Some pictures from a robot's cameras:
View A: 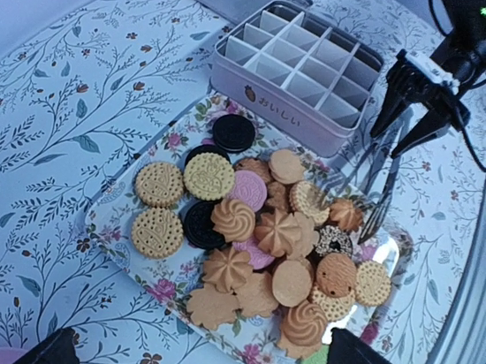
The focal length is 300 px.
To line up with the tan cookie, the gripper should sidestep left.
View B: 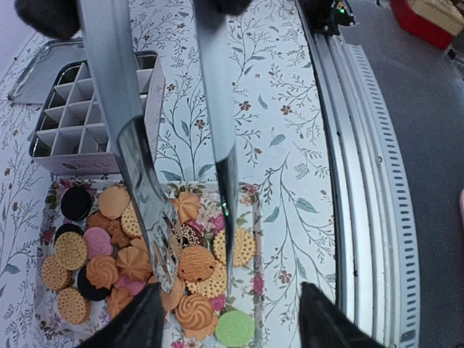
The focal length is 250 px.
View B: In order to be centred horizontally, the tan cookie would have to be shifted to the right.
